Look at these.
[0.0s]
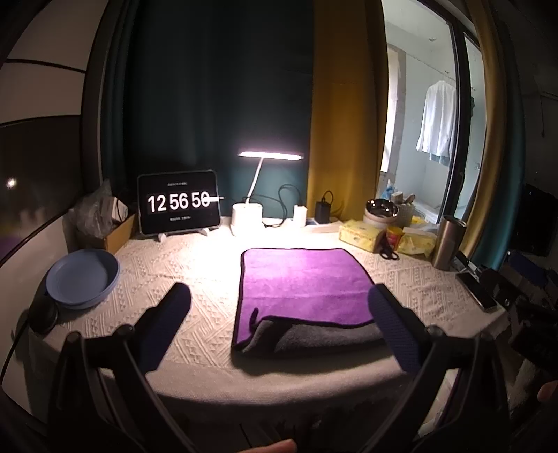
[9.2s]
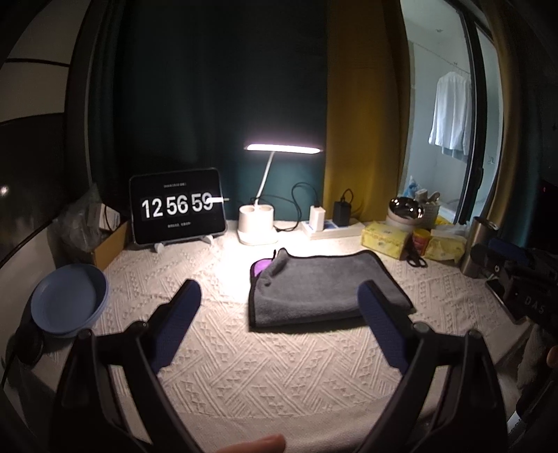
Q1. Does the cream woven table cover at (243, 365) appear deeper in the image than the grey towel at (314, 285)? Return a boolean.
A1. false

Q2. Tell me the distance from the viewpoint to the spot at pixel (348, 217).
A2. About 58.9 cm.

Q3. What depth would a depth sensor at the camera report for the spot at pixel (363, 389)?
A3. Close to 20.1 cm.

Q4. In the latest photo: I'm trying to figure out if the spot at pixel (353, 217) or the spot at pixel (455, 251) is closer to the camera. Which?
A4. The spot at pixel (455, 251) is nearer.

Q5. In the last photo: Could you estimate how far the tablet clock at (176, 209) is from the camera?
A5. It's about 49.6 cm away.

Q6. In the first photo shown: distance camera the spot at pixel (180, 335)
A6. Estimated at 28.0 cm.

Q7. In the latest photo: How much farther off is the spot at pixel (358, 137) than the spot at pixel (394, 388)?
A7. Roughly 34.9 cm.

